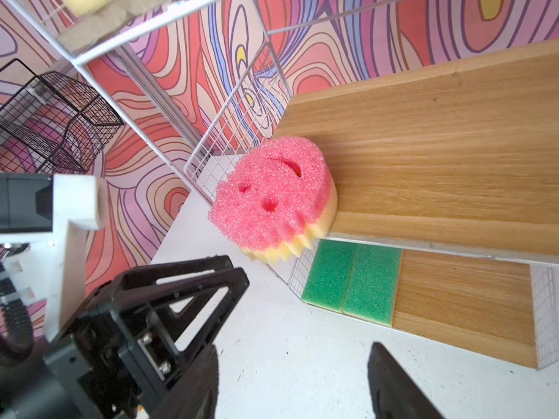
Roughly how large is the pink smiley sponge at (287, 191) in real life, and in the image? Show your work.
Actual size ≈ 9.5 cm
Edges: (235, 243), (323, 157)
Apparent size = √((323 − 235)² + (243 − 157)²) = 123 px
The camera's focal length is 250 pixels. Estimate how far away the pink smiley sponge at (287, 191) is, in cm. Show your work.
Depth = focal length × actual size / apparent size = 250 × 9.5 / 123 = 19.3 cm
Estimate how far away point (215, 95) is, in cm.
68.5
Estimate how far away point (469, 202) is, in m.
0.171
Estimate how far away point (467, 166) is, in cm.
18.6
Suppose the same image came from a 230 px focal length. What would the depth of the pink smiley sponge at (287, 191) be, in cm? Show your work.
Depth = focal length × actual size / apparent size = 230 × 9.5 / 123 = 17.8 cm
